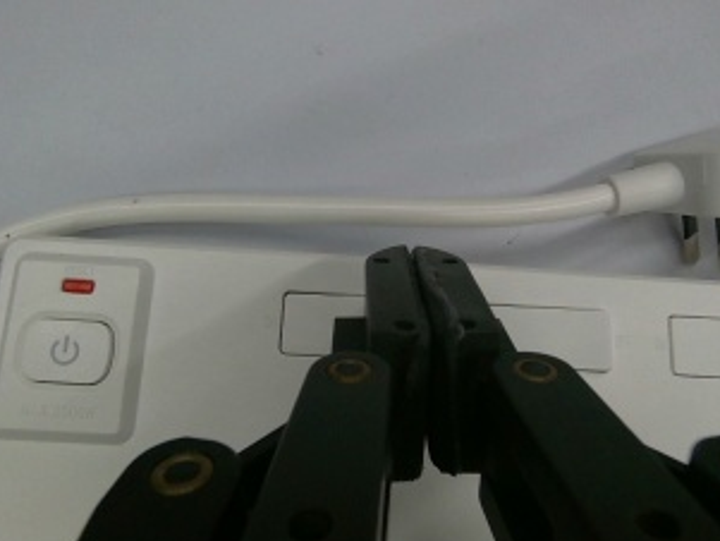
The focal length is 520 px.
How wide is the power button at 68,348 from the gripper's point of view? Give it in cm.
1.3 centimetres
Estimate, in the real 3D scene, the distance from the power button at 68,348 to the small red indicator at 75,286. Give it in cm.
1.3 centimetres
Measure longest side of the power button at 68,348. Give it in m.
0.018 metres
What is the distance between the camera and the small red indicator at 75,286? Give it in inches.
4.4 inches
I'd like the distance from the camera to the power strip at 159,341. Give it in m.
0.112 metres
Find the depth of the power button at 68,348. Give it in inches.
4.3 inches
